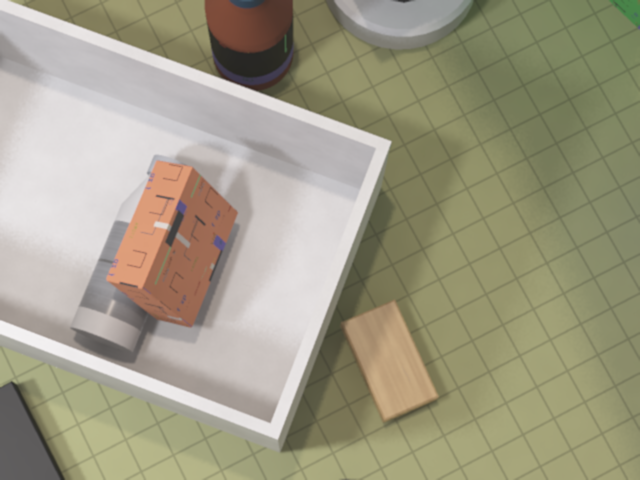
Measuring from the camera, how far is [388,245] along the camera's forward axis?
1.05 meters

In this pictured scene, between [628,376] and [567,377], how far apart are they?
42 millimetres

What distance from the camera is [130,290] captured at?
95.5 cm

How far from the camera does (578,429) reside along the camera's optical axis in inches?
40.26

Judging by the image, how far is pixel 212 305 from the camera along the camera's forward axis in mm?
1034

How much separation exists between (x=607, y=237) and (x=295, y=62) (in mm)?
256

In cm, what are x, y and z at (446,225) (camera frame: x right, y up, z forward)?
(8.9, 1.0, 105.1)

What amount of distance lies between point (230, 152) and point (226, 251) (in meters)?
0.07

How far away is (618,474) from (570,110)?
10.24 inches

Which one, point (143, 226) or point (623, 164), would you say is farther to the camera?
point (623, 164)

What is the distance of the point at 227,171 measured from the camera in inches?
41.49

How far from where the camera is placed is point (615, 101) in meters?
1.07

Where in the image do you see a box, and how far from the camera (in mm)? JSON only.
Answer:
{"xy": [173, 244], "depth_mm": 960}

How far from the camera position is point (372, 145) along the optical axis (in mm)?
938

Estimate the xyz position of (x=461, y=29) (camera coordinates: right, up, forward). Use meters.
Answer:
(0.103, 0.153, 1.081)

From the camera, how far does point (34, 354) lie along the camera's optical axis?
0.98 meters

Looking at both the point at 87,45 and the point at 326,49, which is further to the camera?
the point at 326,49
